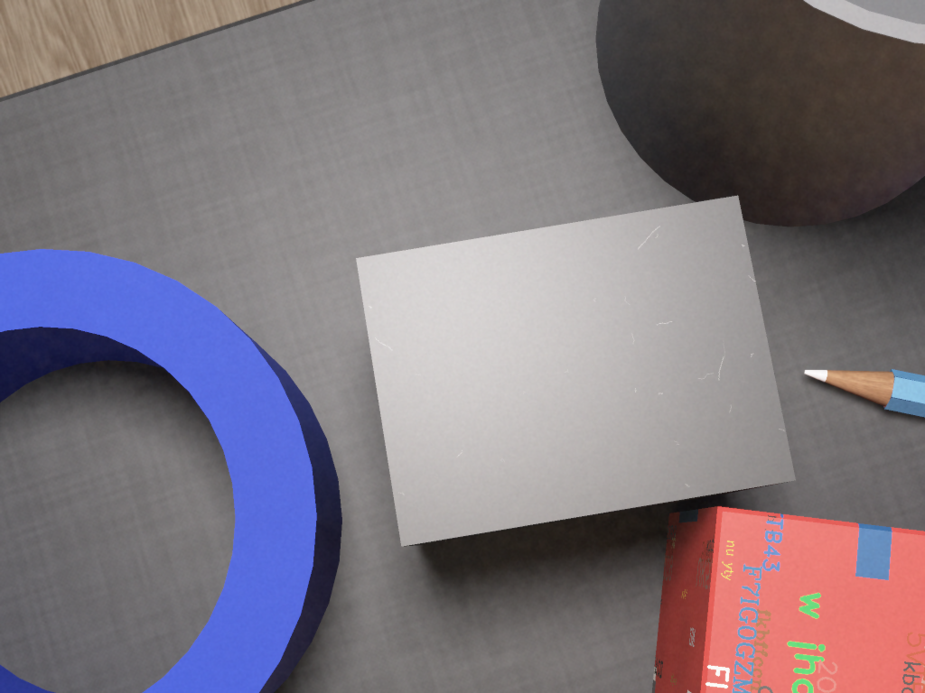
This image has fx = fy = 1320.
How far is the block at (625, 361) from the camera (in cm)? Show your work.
Actual size ≈ 7.1 cm
Edges: (378, 403), (766, 338)
Size in the image = √((766 - 378)² + (403 - 338)²) = 393 px
Distance = focal length · actual size / size in the image = 1320 · 7.1 / 393 = 23.8 cm
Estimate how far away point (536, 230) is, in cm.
24.1
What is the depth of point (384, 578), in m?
0.296
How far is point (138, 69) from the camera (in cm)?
31.4
